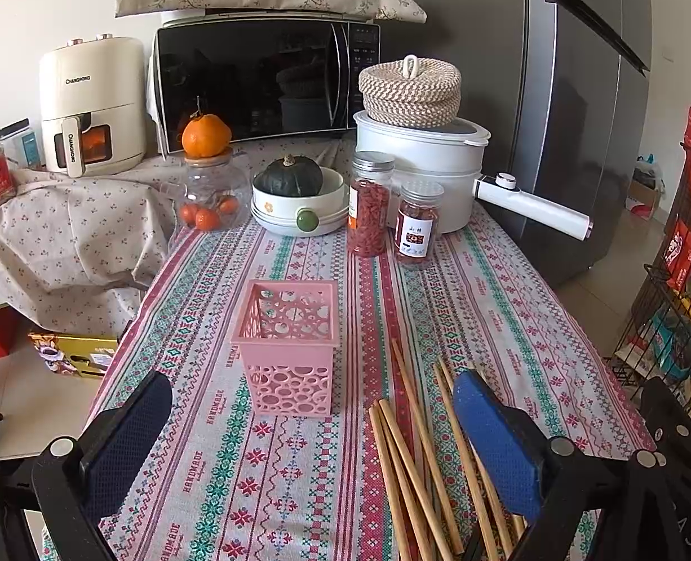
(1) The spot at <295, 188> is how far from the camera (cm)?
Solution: 52.3
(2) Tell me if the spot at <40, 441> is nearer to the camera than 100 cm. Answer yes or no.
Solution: yes
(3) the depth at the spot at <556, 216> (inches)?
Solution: 18.6
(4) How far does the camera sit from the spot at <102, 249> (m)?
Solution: 0.568
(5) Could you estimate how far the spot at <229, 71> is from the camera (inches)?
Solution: 20.7
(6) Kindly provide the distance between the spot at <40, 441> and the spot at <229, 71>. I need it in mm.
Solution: 864
